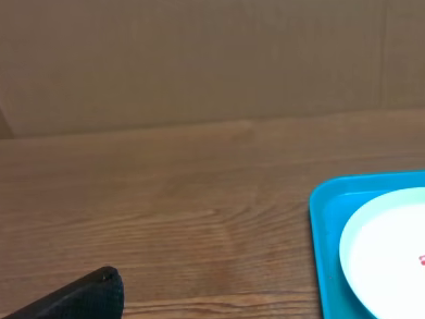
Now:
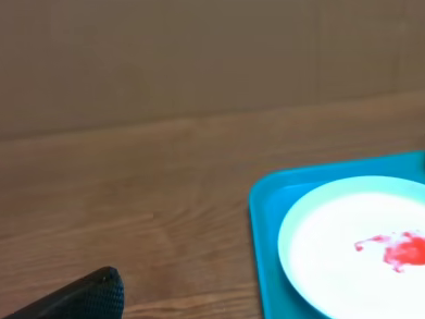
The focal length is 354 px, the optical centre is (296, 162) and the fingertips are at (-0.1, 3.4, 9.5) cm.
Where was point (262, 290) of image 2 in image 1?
[322, 295]
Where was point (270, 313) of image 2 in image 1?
out of view
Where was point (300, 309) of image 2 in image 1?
out of view
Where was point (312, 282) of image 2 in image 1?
[372, 292]
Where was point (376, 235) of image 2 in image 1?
out of view
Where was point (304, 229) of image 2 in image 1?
[365, 237]
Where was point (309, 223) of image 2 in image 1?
[369, 232]
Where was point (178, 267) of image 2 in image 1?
[238, 264]
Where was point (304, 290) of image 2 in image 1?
[364, 300]
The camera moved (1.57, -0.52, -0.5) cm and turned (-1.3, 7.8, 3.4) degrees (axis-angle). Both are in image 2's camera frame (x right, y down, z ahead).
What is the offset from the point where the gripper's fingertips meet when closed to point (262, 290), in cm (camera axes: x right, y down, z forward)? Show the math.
In image 1: (322, 295)
Lens distortion: small
With the camera's turn undone = (322, 295) rotated by (1.3, -7.8, -3.4) degrees = (281, 285)
Disparity in x = 281 - 262 = 19 px
Pixels from centre = 281 - 296 = -15 px
Depth = (focal length * move right - pixels from centre * move ahead) / disparity = (354 * 1.57 - (-15) * (-0.5)) / 19 = (555.78 - 7.5) / 19 = 548.28 / 19 = 28.9 cm
Right of the camera = (x - centre x) * depth / focal length = (262 - 296) * 28.9 / 354 = -2.8 cm
Down from the camera = (y - centre y) * depth / focal length = (290 - 162) * 28.9 / 354 = 10.4 cm
From the fingertips = (right, down, depth) - fingertips = (-2.8, 10.4, 28.9) - (-0.1, 3.4, 9.5) = (-2.7, 7.0, 19.4) cm
Would closing now pinch that exact spot? no
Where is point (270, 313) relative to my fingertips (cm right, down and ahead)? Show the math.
In image 1: out of view, so can't triangulate
Depth by eye: about 26.0 cm
Right of the camera = (x - centre x) * depth / focal length = (270 - 296) * 26.0 / 354 = -1.9 cm
Down from the camera = (y - centre y) * depth / focal length = (313 - 162) * 26.0 / 354 = 11.1 cm
From the fingertips = (right, down, depth) - fingertips = (-1.9, 11.1, 26.0) - (-0.1, 3.4, 9.5) = (-1.8, 7.7, 16.5) cm
Would closing now pinch that exact spot? no
